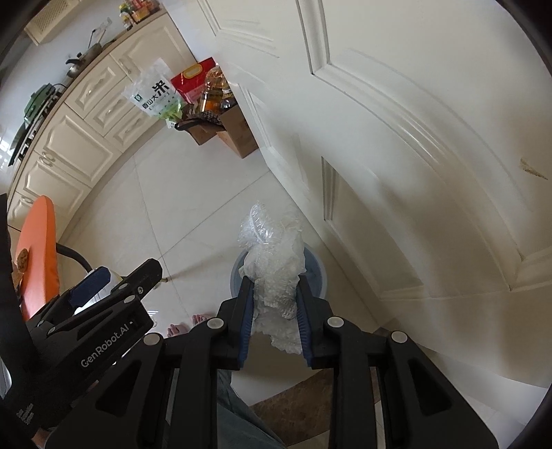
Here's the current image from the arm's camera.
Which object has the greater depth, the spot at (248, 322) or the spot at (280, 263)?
The spot at (280, 263).
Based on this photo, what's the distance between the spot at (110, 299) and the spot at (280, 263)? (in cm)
Approximately 10.1 cm.
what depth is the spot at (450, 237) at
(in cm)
Approximately 13.1 cm.
